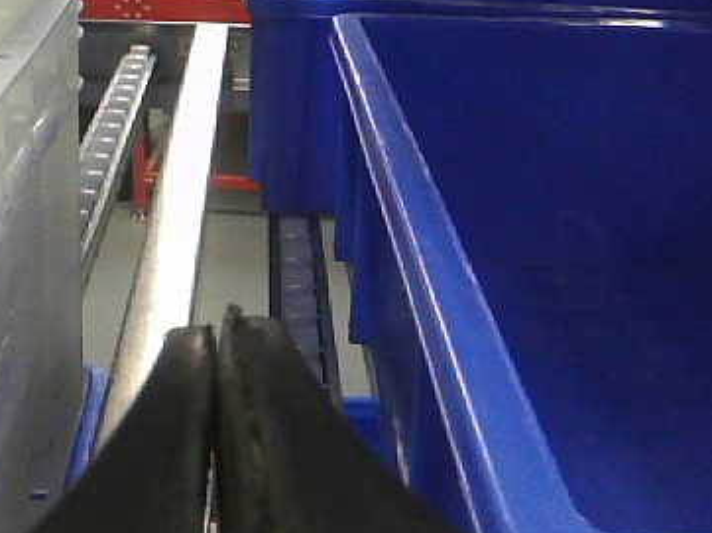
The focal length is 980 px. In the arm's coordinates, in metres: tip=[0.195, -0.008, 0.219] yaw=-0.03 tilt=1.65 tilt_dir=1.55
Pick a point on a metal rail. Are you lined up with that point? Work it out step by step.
Metal rail: pixel (164, 290)
Where the gripper would land if it went straight down: (222, 372)
Offset right in the image ≈ -0.014 m
Offset up in the image ≈ 0.401 m
Image right, in the arm's axes = (cos(yaw), sin(yaw)) = (cos(-0.03), sin(-0.03)) = (1.000, -0.030)
Image up, in the arm's axes = (-sin(yaw), cos(yaw)) = (0.030, 1.000)
Move = offset right × image right + offset up × image up = -0.014 × (1.000, -0.030) + 0.401 × (0.030, 1.000) = (-0.002, 0.401) m
New position = tip + move = (0.195, -0.008) + (-0.002, 0.401) = (0.193, 0.393) m
Distance to move = √((-0.002)² + 0.401²) = 0.401 m
Lined up (within 0.02 m)? 0.401 ≥ 0.02, so no
